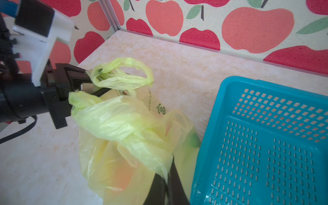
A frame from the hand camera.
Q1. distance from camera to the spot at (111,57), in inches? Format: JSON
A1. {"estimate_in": 20.8}

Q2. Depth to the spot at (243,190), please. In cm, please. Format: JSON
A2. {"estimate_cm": 23.2}

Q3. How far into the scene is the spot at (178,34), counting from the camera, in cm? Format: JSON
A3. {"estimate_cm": 52.1}

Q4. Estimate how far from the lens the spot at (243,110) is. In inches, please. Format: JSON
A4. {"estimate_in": 11.1}

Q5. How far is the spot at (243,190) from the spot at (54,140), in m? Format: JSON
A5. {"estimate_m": 0.518}

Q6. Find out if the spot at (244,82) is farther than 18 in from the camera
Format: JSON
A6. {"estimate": false}

